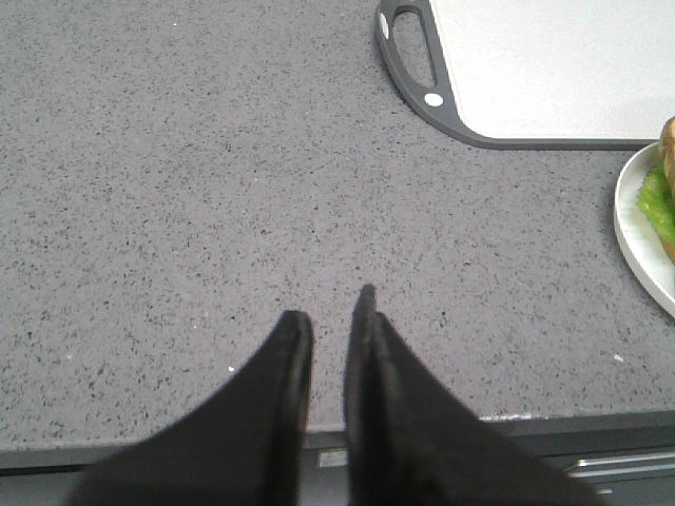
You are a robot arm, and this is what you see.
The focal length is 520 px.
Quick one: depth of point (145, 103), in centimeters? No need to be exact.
Looks like 41 cm.
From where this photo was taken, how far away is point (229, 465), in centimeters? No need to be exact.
It's roughly 6 cm from the lens.
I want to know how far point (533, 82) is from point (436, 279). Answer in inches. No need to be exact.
About 9 in, straight-line.
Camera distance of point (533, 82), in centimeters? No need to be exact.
It's roughly 45 cm from the lens.
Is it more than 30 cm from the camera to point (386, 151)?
yes
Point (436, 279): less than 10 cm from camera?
no
